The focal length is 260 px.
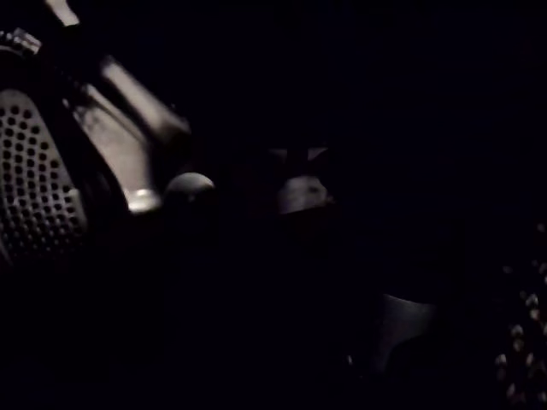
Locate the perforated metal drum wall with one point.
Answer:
(35, 179)

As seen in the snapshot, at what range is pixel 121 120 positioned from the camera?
0.445 ft
